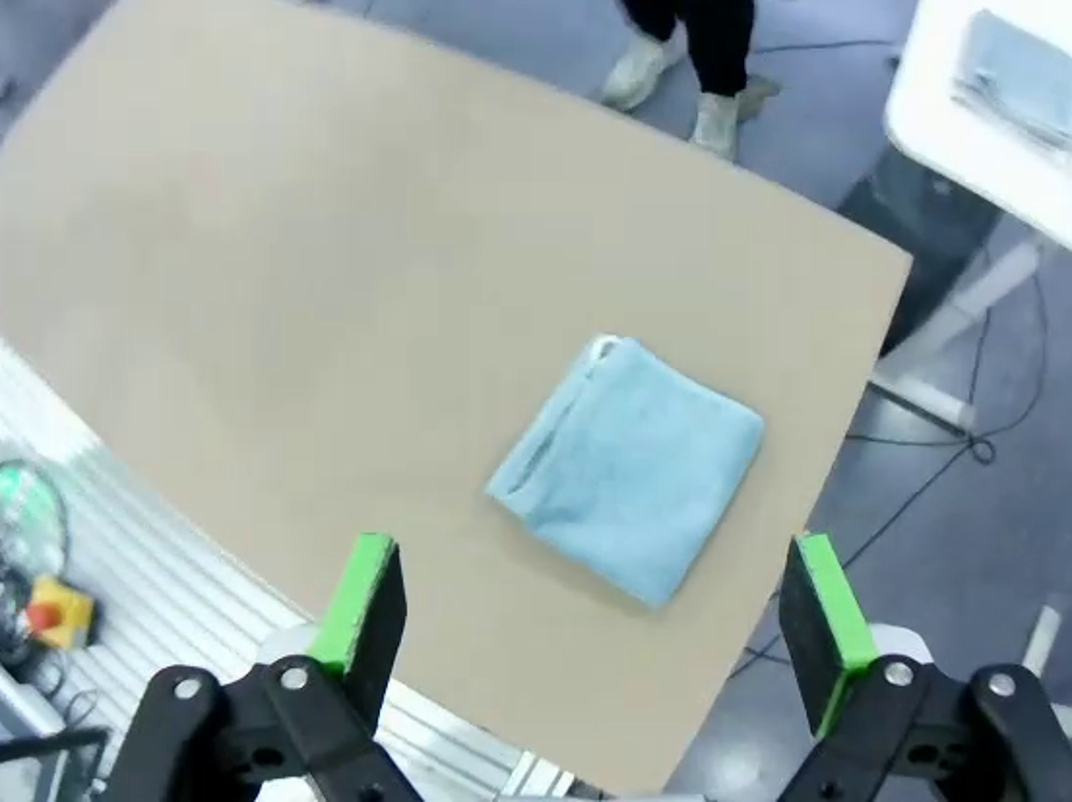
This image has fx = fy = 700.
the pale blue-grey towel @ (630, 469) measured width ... 18.3 centimetres
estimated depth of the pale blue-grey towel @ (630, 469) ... 59.1 centimetres
